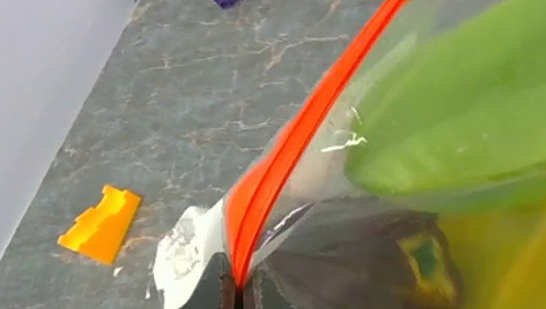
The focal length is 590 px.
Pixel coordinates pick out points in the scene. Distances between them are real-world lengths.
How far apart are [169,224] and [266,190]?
14.03 inches

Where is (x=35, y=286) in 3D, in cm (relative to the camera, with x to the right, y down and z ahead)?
(-22.3, 12.5, 53.1)

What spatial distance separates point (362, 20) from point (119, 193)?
9.68 inches

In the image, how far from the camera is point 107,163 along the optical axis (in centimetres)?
55.6

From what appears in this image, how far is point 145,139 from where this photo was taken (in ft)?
1.773

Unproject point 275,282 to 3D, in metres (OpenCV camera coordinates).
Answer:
(0.000, 0.026, 0.118)

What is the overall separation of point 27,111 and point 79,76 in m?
0.077

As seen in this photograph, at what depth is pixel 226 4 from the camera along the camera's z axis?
0.558 m

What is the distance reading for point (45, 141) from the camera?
0.691 m

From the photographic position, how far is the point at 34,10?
655 millimetres

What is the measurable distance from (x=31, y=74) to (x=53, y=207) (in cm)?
17.9

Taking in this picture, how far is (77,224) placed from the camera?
0.486m

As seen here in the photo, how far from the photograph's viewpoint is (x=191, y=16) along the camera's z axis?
1.937 ft

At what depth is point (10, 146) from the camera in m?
0.661

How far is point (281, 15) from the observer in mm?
511

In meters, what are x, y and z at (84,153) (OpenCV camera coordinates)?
(-0.192, -0.001, 0.587)

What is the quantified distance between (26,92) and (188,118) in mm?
257

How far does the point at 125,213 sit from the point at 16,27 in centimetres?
29.2
